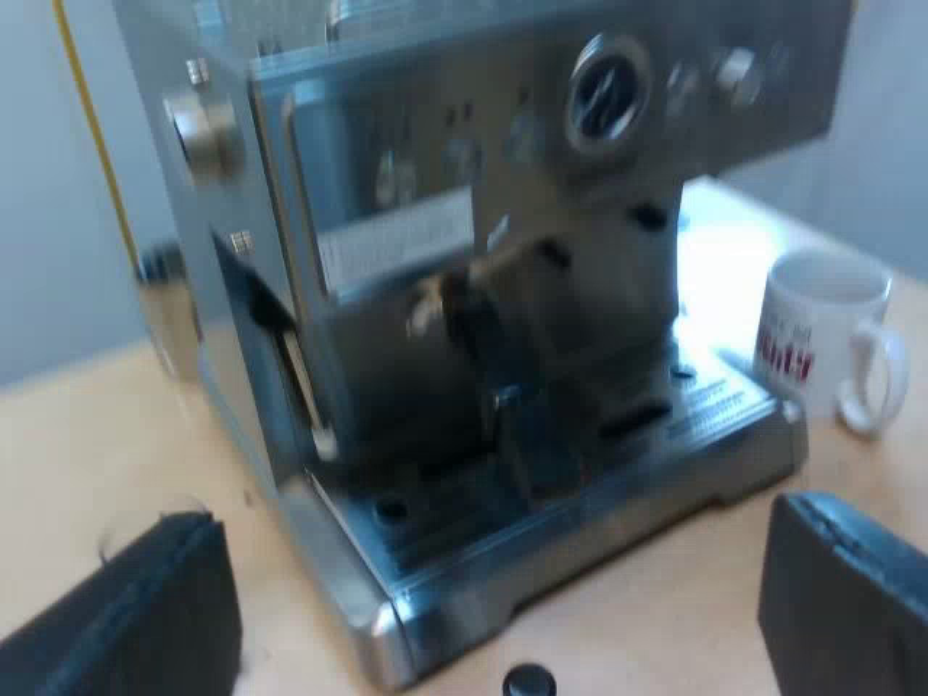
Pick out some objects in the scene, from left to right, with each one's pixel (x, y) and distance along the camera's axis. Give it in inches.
1. small black round object: [390, 509]; 20.0 in
2. silver espresso machine: [429, 247]; 14.3 in
3. small black round object: [650, 218]; 19.7 in
4. small black round object: [680, 371]; 23.4 in
5. white mug: [821, 329]; 23.0 in

